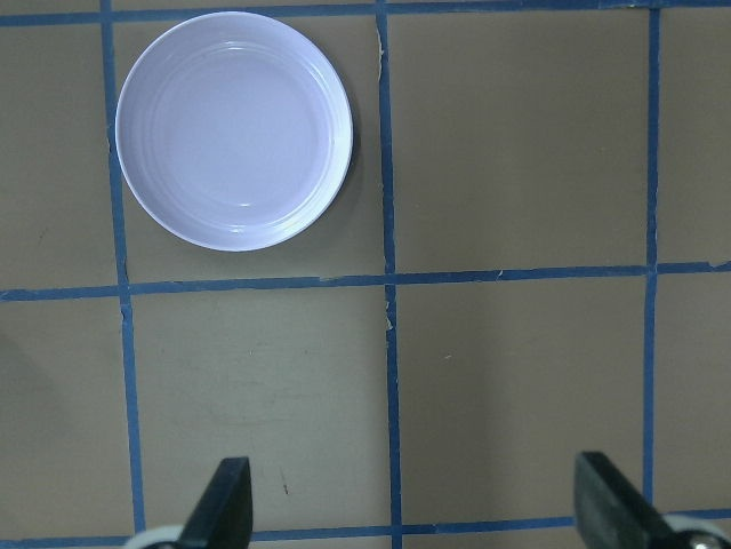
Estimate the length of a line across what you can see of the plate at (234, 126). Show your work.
True size ~ 20.2 cm
Edges: (115, 130), (352, 130)
Size in pixels = 352 - 115 = 237 px
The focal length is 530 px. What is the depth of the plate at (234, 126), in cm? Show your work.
Depth = focal length * true size / size in pixels = 530 * 20.2 / 237 = 45.2 cm
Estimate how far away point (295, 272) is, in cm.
48.6
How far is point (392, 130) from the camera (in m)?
0.478
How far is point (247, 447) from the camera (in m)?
0.498
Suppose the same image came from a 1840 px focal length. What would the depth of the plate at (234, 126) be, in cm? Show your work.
Depth = focal length * true size / size in pixels = 1840 * 20.2 / 237 = 156.8 cm
